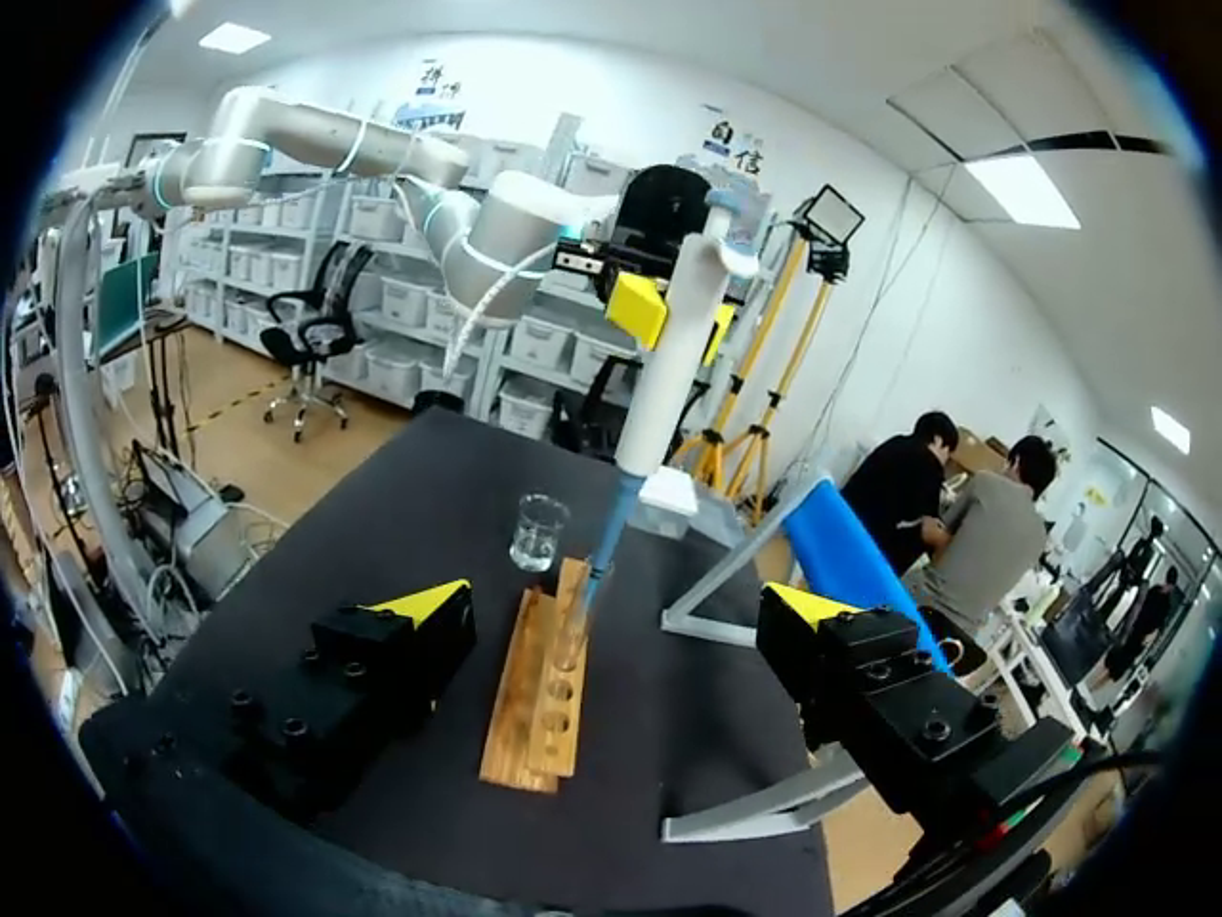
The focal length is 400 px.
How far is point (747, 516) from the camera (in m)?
2.498
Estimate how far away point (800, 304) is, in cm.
216.4
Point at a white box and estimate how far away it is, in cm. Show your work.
Location: (541, 339)
Opposite edges: (530, 361), (549, 315)
Apparent span = √((549 − 530)² + (361 − 315)²) = 50 px
True span ≈ 24.3 cm
Depth = focal length × true span ÷ apparent span = 400 × 24.3 ÷ 50 = 194.4 cm
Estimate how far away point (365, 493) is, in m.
0.499
